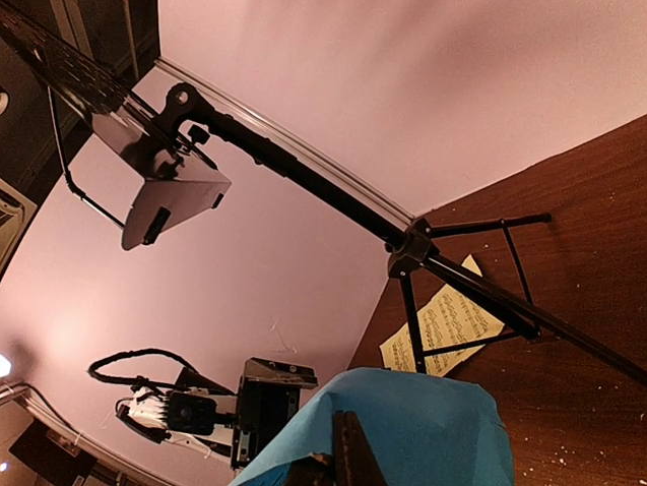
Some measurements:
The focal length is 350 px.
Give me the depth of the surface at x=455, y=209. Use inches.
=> About 31.7 inches from the camera.
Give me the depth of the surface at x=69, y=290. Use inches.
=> About 27.8 inches from the camera.
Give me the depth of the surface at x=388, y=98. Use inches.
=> About 26.6 inches from the camera.
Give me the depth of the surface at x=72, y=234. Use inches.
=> About 28.8 inches from the camera.
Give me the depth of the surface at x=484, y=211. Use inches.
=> About 26.8 inches from the camera.
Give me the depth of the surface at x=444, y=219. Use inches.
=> About 33.0 inches from the camera.
